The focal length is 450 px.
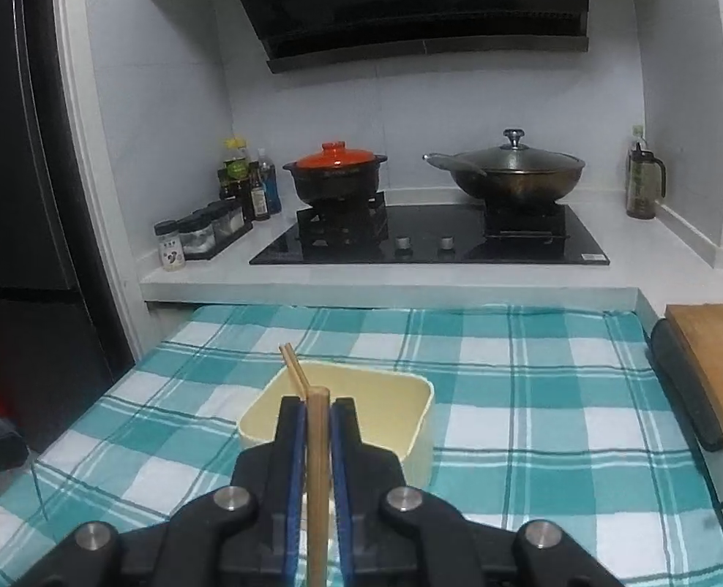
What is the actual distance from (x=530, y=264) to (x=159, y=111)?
914 millimetres

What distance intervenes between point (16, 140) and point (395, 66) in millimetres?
1018

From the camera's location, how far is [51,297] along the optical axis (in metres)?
0.97

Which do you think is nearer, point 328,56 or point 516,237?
point 516,237

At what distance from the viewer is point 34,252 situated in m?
0.92

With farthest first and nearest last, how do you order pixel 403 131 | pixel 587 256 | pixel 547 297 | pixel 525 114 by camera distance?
1. pixel 403 131
2. pixel 525 114
3. pixel 587 256
4. pixel 547 297

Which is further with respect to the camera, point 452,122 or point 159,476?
point 452,122

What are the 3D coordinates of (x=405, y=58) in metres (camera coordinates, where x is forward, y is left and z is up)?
(1.125, -0.134, 0.651)

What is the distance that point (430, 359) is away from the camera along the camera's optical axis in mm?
659

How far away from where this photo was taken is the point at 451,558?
0.216ft

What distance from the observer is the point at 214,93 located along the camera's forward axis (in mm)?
1193

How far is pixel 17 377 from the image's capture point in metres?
1.23

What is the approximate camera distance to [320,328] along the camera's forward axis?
0.77m

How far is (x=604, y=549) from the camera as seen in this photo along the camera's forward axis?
1.077 feet

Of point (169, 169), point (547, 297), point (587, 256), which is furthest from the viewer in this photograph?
point (169, 169)

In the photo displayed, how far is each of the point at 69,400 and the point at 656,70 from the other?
191.2 cm

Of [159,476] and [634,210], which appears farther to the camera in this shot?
[634,210]

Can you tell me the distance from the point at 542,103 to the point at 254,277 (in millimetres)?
895

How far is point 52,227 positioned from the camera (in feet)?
2.83

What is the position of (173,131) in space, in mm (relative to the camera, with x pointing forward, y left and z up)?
(1027, 474, 417)

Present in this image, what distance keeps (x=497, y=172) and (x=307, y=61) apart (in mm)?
667

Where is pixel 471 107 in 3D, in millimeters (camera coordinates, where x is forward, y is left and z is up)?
(1145, -314, 512)

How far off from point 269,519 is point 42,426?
176.2cm
